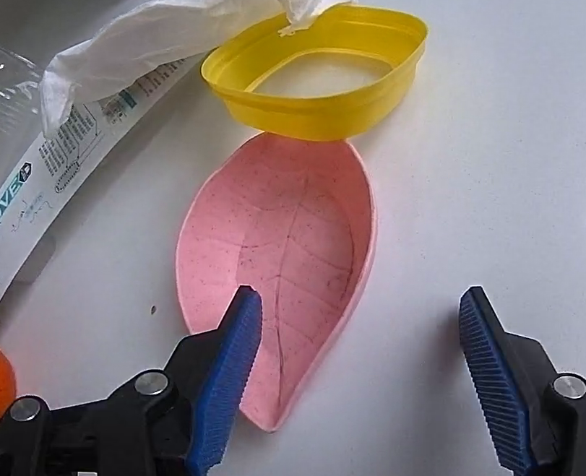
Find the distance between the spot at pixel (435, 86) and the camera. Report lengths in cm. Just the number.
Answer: 15.0
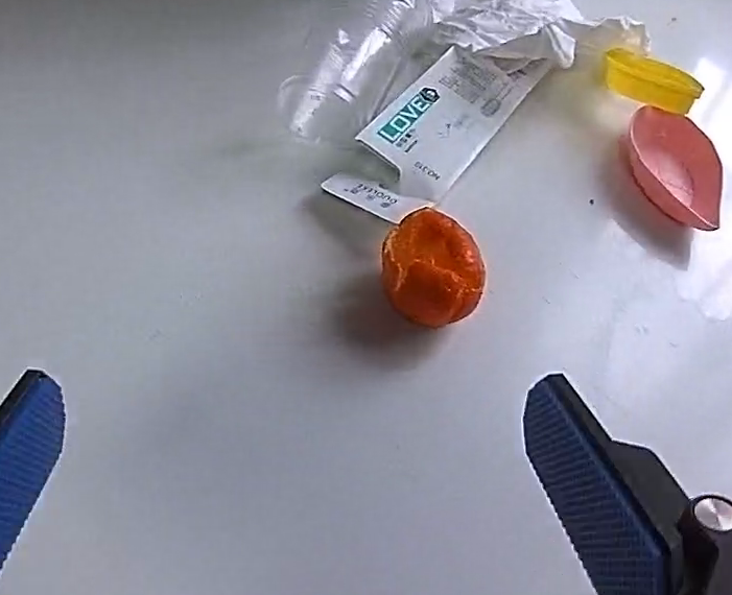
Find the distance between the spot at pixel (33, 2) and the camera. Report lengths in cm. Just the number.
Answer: 38.1
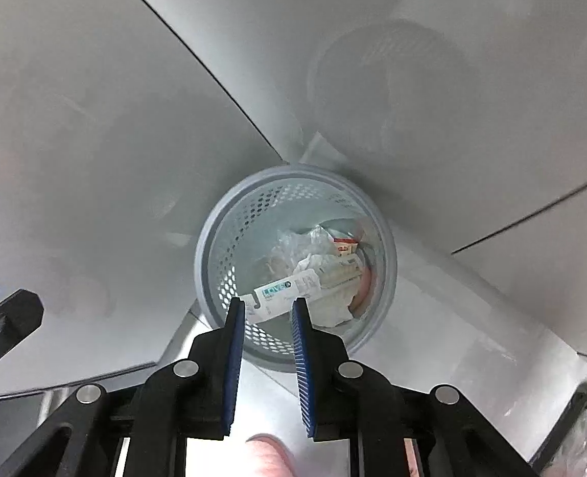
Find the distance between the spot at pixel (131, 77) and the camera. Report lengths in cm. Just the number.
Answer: 24.5
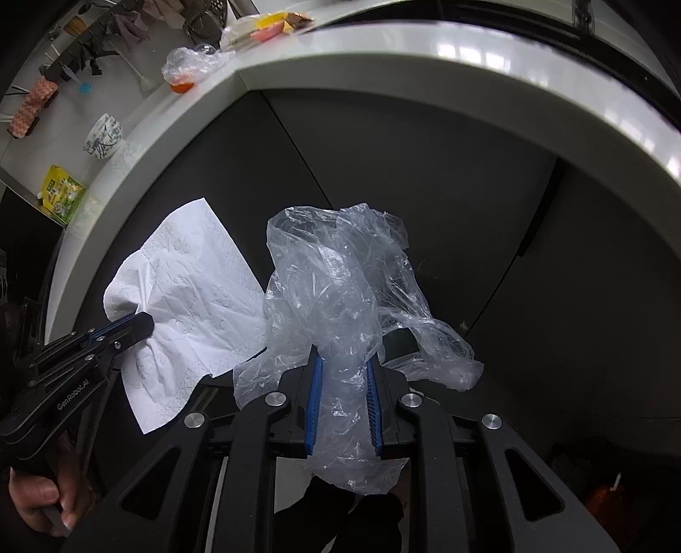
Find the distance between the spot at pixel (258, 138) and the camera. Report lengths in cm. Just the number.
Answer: 31.1
